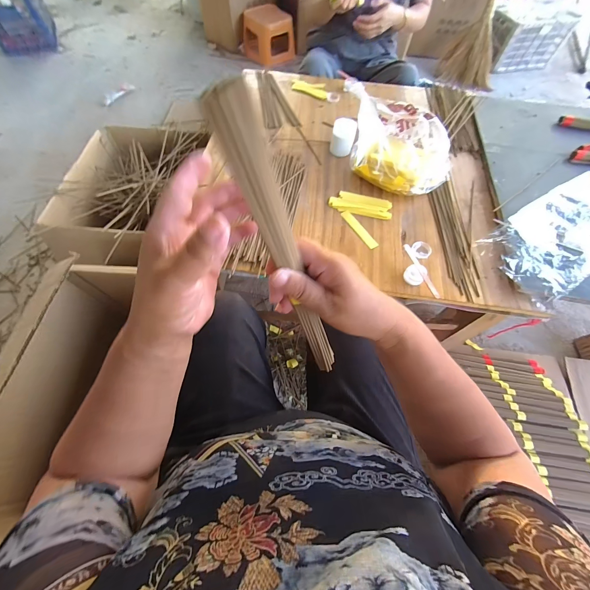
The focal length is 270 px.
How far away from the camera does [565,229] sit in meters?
0.562

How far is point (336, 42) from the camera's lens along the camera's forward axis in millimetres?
1019

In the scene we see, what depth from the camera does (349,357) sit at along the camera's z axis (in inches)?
17.84

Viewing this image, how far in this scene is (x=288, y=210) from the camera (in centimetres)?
58.6

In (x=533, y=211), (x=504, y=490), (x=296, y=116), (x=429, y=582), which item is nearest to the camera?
(x=429, y=582)

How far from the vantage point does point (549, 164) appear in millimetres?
678

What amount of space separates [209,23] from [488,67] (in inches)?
69.21

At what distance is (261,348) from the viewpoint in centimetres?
49.0

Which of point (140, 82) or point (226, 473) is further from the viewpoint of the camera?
point (140, 82)

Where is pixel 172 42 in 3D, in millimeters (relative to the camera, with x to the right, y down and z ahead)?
(-821, -1687, 1760)

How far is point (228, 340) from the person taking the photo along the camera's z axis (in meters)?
0.433

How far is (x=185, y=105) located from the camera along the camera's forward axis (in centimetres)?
147.1

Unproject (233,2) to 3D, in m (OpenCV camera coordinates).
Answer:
(-0.377, -1.770, 1.598)

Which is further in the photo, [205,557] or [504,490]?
[504,490]

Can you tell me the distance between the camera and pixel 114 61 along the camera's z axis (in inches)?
66.22

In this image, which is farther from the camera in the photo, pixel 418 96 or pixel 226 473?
pixel 418 96

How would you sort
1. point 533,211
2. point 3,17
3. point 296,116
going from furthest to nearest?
point 3,17, point 296,116, point 533,211

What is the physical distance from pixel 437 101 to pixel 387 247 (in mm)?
592

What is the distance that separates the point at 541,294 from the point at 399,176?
0.352 meters

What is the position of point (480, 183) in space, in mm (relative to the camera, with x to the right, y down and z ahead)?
(445, -269, 651)

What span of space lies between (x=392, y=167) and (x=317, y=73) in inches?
22.43

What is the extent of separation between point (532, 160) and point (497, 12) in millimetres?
1766

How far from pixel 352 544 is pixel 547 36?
2.774 meters
